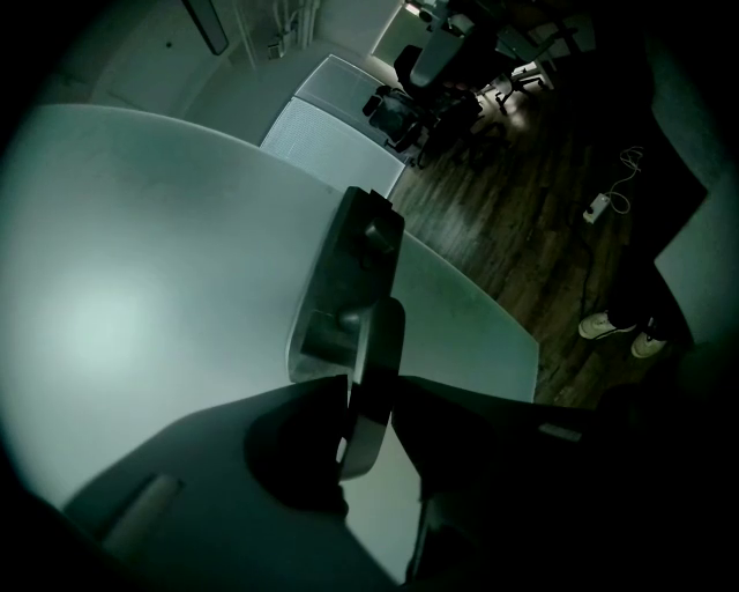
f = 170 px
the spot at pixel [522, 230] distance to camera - 0.868 m
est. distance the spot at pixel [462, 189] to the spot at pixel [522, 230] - 0.814 m
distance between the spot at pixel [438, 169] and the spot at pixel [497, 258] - 1.555 m
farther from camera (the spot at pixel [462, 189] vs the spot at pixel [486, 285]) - the spot at pixel [462, 189]
